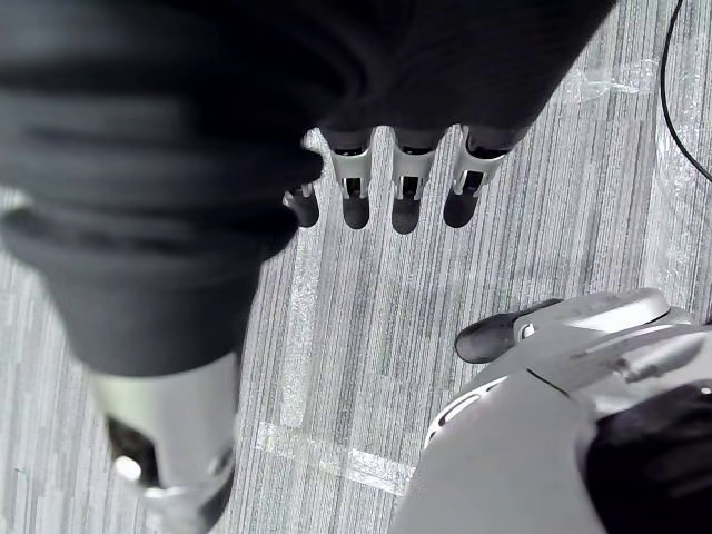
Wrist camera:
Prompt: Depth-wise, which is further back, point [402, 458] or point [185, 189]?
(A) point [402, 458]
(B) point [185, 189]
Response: A

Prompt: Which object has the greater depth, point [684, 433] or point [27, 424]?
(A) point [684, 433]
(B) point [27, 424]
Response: B

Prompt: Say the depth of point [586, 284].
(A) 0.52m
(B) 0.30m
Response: A

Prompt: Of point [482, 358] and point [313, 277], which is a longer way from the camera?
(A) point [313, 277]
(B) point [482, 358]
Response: A

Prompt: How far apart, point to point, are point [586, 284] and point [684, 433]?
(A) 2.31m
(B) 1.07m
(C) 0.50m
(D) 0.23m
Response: C

